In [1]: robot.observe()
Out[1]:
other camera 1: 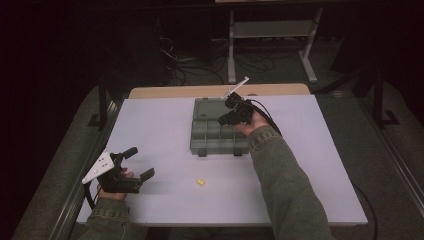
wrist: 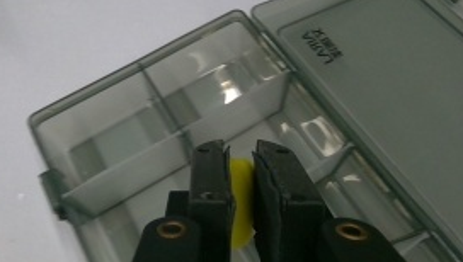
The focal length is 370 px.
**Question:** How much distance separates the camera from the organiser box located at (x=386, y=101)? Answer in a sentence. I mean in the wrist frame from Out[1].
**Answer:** That's 223 mm.

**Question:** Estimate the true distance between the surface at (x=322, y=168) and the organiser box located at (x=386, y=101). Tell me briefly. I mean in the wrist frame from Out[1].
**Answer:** Around 72 mm.

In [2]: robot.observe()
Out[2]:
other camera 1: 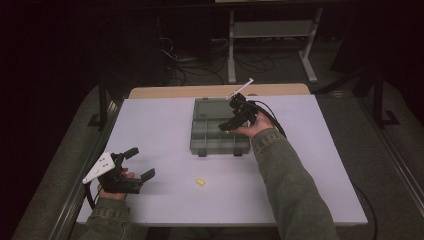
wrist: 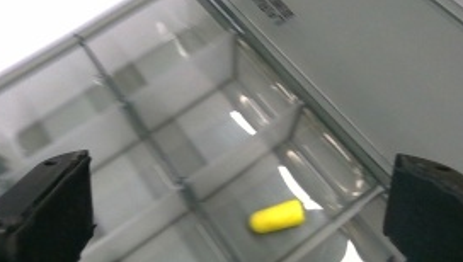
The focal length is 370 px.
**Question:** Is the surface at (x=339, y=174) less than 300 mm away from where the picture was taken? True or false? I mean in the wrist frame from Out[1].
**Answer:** True

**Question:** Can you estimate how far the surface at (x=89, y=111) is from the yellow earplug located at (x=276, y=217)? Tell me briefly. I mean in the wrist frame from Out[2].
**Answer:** Close to 121 mm.

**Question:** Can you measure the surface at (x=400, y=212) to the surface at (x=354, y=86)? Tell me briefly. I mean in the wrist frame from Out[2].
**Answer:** Around 124 mm.

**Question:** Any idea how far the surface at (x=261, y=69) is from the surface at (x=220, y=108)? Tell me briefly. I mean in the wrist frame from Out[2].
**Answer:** Just about 32 mm.

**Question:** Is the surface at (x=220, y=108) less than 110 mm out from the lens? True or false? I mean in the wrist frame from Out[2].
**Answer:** False

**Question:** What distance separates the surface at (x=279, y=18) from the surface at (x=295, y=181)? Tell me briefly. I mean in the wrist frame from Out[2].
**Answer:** ~94 mm

